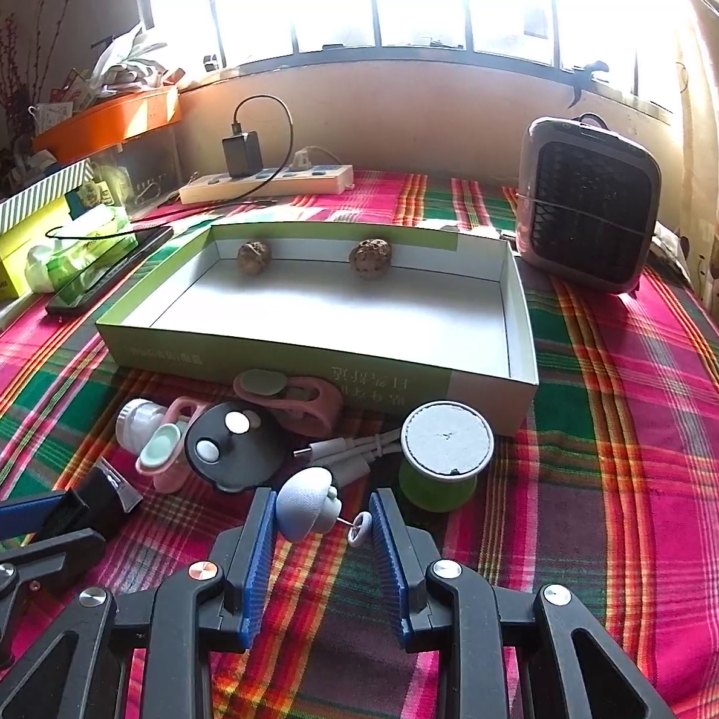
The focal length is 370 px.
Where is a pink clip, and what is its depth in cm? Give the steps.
Location: (317, 416)
Edge pixels: (279, 423), (292, 377)
Span in the image = √((292 − 279)² + (423 − 377)²) = 48 px
Actual span ≈ 2.1 cm
Depth = focal length × actual span / span in the image = 370 × 2.1 / 48 = 16.2 cm
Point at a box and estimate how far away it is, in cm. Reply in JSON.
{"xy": [444, 326], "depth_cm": 21.3}
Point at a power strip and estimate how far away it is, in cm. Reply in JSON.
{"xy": [327, 178], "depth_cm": 40.0}
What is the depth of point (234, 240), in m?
0.287
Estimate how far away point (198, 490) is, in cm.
15.8
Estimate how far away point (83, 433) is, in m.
0.189
